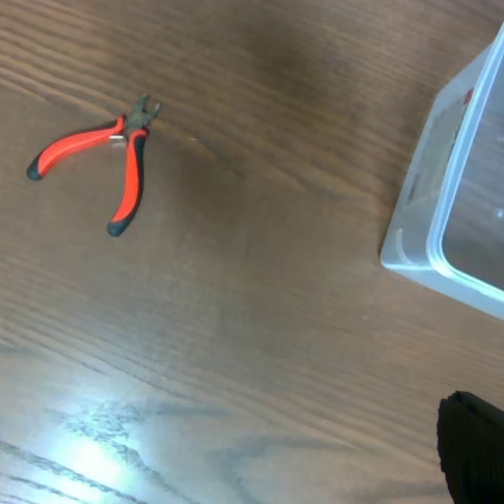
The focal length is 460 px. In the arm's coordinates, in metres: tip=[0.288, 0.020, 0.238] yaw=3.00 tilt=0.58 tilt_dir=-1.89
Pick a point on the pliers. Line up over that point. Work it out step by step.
Pliers: at (126, 130)
Spot straight below the gripper: (177, 336)
Error right in the image ≈ -0.041 m
Error up in the image ≈ 0.156 m
Image right, in the arm's axes = (cos(yaw), sin(yaw)) = (cos(3.00), sin(3.00)) = (-0.990, 0.141)
Image up, in the arm's axes = (-sin(yaw), cos(yaw)) = (-0.141, -0.990)
Move = error right × image right + error up × image up = -0.041 × (-0.990, 0.141) + 0.156 × (-0.141, -0.990) = (0.019, -0.160) m
Target = tip + move = (0.288, 0.020) + (0.019, -0.160) = (0.307, -0.140) m
Distance to move = √(0.019² + (-0.160)²) = 0.161 m
Already lined up (within 0.02 m)? 0.161 ≥ 0.02, so no
